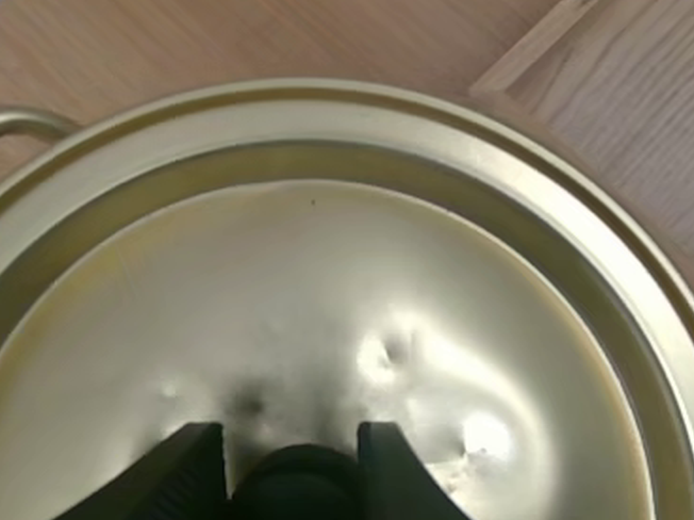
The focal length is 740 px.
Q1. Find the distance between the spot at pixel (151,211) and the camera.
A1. 5.9 inches

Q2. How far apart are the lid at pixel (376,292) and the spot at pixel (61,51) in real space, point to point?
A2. 6.5 inches

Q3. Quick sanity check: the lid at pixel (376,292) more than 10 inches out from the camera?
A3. No

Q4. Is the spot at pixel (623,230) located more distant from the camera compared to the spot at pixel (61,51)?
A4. No

